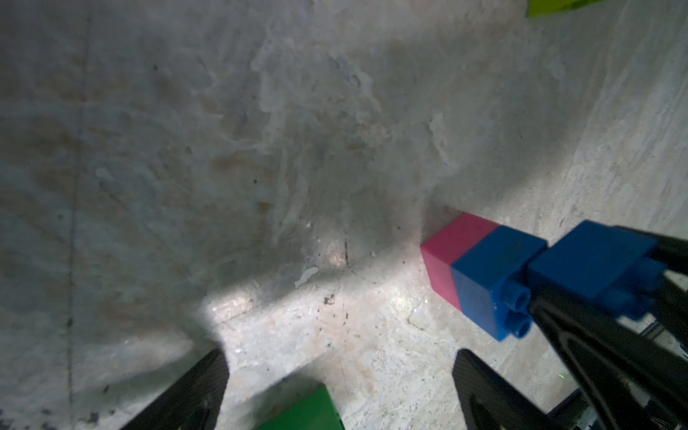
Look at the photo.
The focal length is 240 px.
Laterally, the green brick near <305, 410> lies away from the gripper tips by 0.017 metres left.
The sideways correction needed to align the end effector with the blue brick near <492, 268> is 0.063 metres right.
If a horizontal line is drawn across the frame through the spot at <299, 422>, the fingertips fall above it.
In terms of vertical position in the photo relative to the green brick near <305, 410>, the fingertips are further up.
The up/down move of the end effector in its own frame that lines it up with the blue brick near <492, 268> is 0.026 metres up.
